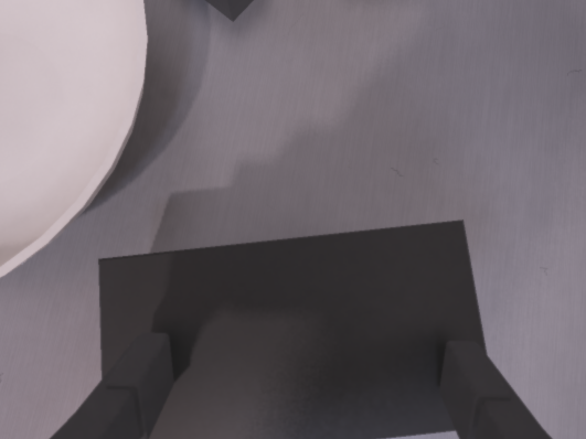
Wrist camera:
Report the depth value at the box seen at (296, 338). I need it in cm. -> 12.3cm
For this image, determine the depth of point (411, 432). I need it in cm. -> 11.8cm
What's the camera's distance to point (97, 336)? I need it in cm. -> 16.4cm
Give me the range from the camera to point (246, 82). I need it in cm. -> 18.1cm
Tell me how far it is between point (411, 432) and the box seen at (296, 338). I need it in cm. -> 4.4cm
